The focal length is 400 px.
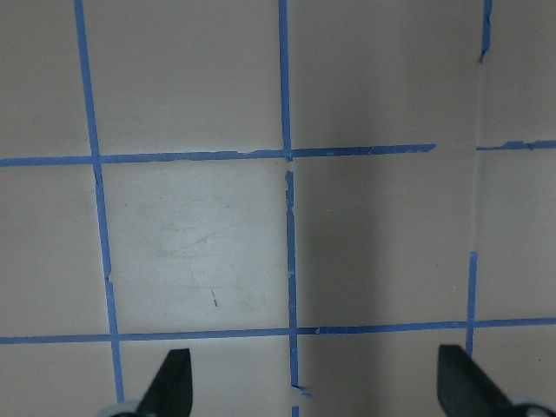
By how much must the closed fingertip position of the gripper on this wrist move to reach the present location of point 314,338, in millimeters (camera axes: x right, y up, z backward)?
(34, -117, -389)

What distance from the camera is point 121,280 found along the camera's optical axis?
1.745ft

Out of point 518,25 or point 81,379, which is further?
point 81,379

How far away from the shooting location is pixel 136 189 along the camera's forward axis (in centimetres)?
51.2

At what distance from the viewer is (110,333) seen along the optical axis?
544 millimetres

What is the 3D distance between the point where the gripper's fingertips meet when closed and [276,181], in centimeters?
36.5

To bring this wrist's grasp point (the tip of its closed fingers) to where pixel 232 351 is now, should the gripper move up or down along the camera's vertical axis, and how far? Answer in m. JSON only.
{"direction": "down", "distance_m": 0.136}

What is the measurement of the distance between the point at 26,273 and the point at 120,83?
27.7cm

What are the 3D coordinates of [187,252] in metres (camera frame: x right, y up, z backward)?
(-0.122, -0.055, -0.527)

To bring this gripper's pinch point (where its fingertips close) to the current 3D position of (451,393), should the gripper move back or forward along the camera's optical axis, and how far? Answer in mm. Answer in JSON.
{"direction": "back", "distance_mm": 27}

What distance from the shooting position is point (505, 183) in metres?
0.516

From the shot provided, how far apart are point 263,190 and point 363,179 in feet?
0.420

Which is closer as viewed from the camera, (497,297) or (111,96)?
(111,96)

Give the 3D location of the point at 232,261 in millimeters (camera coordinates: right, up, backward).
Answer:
(-63, -68, -530)

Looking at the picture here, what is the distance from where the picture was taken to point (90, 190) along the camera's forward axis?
0.511m

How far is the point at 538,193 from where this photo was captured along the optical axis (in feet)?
1.703

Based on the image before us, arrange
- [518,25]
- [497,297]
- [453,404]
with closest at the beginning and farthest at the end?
[453,404]
[518,25]
[497,297]

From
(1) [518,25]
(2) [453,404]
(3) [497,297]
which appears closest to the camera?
(2) [453,404]

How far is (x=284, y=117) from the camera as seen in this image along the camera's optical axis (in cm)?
49.9

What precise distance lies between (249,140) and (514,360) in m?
0.473

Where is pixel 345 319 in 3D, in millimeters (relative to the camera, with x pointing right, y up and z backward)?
(88, -148, -545)

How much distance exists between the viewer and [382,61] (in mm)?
489

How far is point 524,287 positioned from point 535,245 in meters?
0.060

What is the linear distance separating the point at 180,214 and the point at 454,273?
0.369 metres

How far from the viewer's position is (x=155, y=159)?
0.506m

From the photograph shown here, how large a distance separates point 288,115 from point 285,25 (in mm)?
104

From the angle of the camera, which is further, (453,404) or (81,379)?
(81,379)
